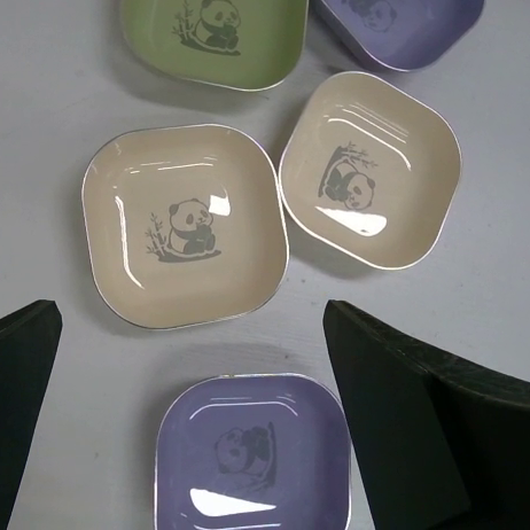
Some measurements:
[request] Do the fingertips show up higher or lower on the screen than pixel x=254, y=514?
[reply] Higher.
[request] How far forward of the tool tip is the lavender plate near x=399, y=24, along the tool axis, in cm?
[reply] 33.6 centimetres.
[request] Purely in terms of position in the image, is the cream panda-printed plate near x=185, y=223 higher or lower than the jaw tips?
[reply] Higher.
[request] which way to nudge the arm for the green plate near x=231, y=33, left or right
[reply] Right.
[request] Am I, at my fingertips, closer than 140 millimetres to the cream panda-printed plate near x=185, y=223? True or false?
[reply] False.
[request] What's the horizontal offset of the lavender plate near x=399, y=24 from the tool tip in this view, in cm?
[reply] 18.1 centimetres right.
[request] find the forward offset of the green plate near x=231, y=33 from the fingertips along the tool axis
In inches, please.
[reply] 11.8 inches.
